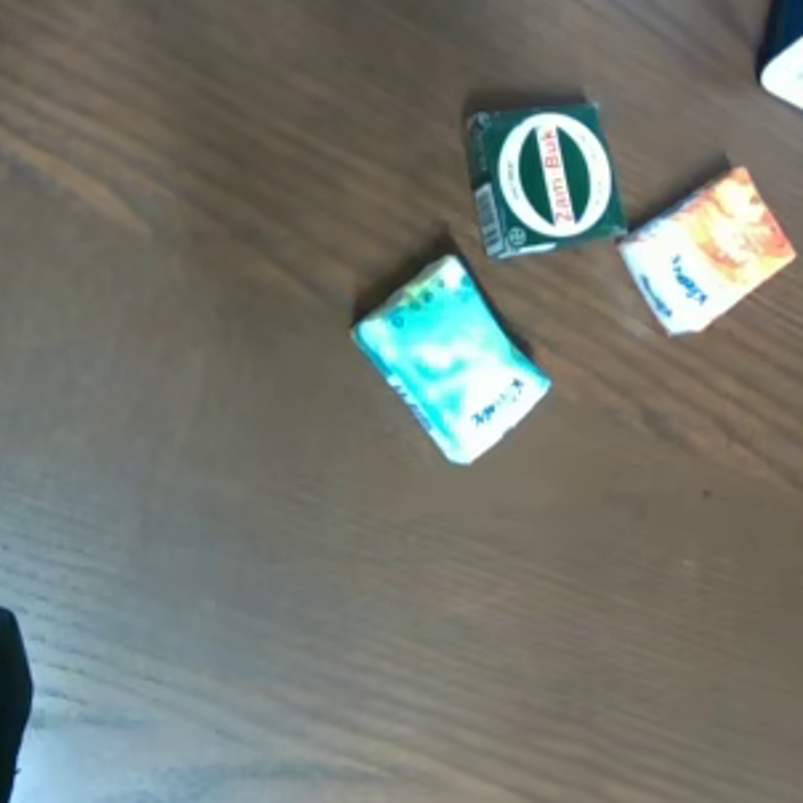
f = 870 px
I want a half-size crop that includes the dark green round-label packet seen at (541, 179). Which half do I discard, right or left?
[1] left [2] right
[1]
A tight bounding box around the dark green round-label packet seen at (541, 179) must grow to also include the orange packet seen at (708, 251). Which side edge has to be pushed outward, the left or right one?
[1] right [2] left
[1]
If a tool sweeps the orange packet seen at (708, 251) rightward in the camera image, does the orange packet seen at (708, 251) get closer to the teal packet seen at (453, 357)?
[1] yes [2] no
[2]
